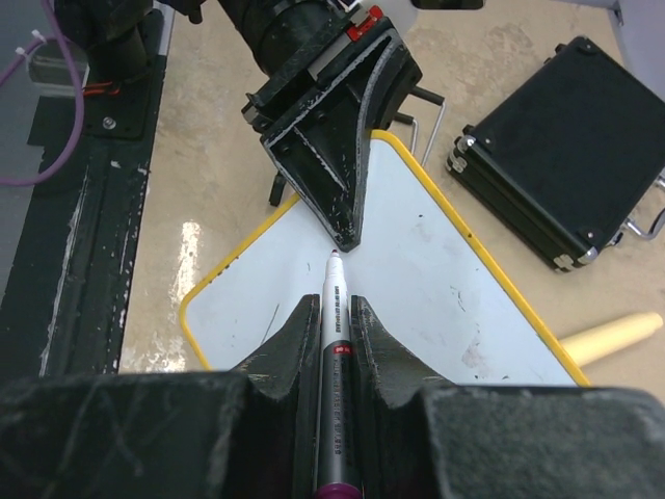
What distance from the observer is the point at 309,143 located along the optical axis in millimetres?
244

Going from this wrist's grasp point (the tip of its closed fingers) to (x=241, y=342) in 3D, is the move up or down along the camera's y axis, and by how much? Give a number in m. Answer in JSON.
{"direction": "down", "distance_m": 0.041}

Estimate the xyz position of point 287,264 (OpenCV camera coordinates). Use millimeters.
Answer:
(-35, 6, 270)

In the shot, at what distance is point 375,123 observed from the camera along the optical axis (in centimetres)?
25.3

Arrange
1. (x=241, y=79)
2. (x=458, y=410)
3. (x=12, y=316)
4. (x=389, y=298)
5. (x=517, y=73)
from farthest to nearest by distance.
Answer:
(x=517, y=73) > (x=241, y=79) > (x=12, y=316) > (x=389, y=298) > (x=458, y=410)

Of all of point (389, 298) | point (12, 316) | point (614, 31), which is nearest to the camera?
point (389, 298)

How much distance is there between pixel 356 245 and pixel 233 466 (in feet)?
0.731

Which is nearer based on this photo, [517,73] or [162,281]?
[162,281]

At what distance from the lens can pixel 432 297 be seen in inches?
9.27

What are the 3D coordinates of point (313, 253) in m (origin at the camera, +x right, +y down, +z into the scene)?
(-0.018, -0.002, 0.264)

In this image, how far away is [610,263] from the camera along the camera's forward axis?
20.74 inches

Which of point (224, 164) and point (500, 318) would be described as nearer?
point (500, 318)

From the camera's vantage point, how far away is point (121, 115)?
0.471 metres

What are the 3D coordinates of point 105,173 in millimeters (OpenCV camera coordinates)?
(-262, -92, 451)

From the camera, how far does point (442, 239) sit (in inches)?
9.19

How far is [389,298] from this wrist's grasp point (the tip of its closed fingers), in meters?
0.100

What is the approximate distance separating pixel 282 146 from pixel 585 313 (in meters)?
0.439

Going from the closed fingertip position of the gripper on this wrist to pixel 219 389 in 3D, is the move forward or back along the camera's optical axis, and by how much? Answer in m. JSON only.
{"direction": "back", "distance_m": 0.116}

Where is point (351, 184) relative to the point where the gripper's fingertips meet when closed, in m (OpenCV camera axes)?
(0.008, -0.060, 0.095)

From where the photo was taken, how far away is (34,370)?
373 millimetres

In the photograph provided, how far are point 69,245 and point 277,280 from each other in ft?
0.917

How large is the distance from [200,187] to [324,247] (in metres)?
0.268

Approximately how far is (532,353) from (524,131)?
36.8cm

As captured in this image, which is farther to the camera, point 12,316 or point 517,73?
point 517,73

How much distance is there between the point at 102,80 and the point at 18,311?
276mm

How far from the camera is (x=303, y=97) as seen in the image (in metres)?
0.236

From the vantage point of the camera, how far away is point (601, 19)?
69.1 centimetres
